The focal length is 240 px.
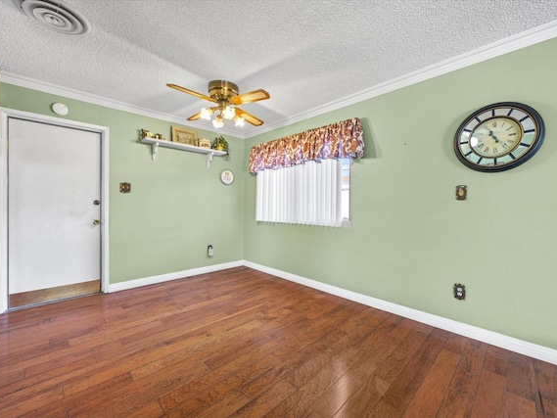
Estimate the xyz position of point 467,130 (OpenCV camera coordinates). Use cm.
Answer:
(172, -71, 209)

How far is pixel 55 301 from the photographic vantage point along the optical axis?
9.42 ft

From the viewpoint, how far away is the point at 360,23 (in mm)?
1791

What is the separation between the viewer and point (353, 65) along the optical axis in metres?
2.32

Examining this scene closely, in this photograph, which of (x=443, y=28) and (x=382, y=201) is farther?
(x=382, y=201)

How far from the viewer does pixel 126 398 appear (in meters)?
1.47

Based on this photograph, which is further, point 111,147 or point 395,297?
point 111,147

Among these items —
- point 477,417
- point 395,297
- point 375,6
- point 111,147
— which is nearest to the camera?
point 477,417

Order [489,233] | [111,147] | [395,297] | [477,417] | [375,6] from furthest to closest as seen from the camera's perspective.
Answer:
[111,147], [395,297], [489,233], [375,6], [477,417]

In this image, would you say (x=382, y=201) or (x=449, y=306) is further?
(x=382, y=201)

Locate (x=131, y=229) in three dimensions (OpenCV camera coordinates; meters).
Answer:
(-2.07, 0.29, 3.38)

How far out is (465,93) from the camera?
2149 millimetres

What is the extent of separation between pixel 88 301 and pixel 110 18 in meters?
2.97

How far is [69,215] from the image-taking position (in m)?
3.01

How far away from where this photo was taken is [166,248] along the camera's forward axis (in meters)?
3.67

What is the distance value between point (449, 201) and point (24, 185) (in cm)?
458

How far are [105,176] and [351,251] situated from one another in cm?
337

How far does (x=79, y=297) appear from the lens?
3.03 meters

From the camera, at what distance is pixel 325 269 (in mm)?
3250

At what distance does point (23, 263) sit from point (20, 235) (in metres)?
0.33

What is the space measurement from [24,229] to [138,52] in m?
2.40

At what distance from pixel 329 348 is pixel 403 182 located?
5.97 feet

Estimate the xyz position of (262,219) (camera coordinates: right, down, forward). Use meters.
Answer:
(-0.26, 0.19, 4.14)
